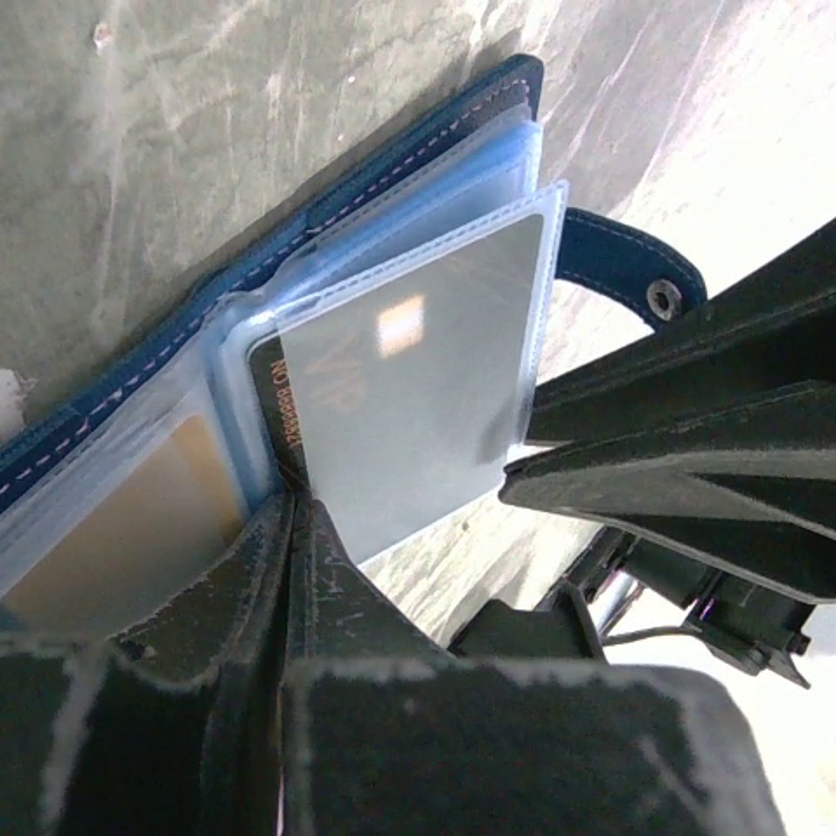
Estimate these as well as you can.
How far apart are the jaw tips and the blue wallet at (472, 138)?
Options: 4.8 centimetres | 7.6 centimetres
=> 7.6 centimetres
